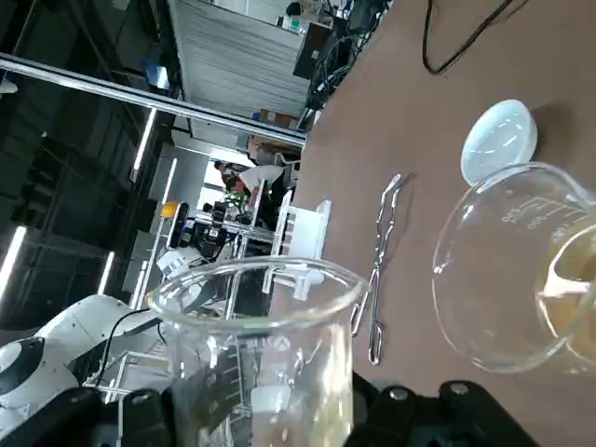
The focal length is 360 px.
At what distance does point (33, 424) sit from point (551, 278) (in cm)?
21.2

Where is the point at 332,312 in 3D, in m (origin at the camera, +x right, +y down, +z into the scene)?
(0.009, 0.023, 0.094)

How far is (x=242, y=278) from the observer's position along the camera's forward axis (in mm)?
134

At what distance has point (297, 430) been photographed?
3.75 inches

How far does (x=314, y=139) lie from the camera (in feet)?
3.930

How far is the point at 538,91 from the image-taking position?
0.269 meters

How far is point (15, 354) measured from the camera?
1.830ft

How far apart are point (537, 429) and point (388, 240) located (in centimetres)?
27.3

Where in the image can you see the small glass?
(260, 355)

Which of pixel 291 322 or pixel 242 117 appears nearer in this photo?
pixel 291 322

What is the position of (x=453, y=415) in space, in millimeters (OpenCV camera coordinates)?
(39, 49, 91)

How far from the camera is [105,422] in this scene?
93 mm

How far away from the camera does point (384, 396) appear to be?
10.0cm

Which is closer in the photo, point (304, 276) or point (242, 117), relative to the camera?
point (304, 276)

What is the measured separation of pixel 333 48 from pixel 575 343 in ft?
3.079

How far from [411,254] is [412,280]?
1.17 inches

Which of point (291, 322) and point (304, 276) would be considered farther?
point (304, 276)

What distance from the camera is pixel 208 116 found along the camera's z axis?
1.286 m
